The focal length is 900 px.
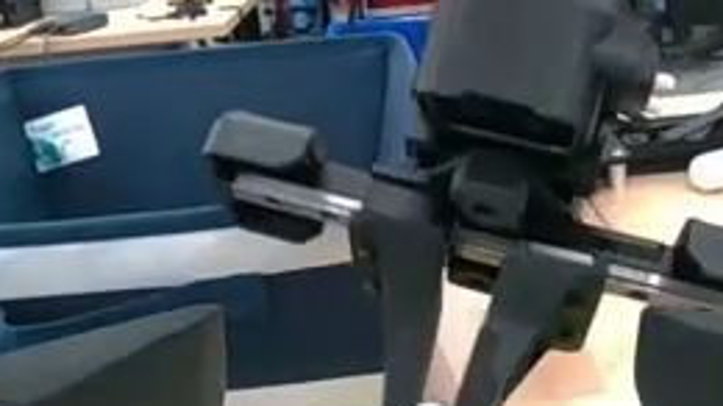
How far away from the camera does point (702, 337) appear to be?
0.09 m

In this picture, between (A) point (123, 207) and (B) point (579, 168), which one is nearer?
(B) point (579, 168)

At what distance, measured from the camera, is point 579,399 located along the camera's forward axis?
431 millimetres

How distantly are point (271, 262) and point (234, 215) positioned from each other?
0.216ft

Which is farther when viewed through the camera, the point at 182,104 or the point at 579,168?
the point at 182,104

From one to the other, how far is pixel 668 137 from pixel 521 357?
47.7 centimetres

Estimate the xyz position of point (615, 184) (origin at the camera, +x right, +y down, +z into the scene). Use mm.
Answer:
(187, -13, 663)

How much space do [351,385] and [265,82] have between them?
0.27 meters

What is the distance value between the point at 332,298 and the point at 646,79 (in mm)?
183

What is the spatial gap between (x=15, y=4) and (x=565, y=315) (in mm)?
1983

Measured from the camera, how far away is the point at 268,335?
384 mm

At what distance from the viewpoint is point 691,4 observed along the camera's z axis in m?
3.52

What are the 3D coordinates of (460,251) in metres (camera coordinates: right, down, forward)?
(0.030, 0.015, 0.276)

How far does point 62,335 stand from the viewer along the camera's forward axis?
0.36 metres

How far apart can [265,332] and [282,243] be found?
48mm

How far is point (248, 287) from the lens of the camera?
36.5cm

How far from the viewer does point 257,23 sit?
2.21 metres

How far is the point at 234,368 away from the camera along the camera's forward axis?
15.40 inches

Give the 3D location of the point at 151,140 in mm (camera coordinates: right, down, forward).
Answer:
(-147, -44, 627)

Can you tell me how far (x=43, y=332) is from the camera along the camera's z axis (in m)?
0.36
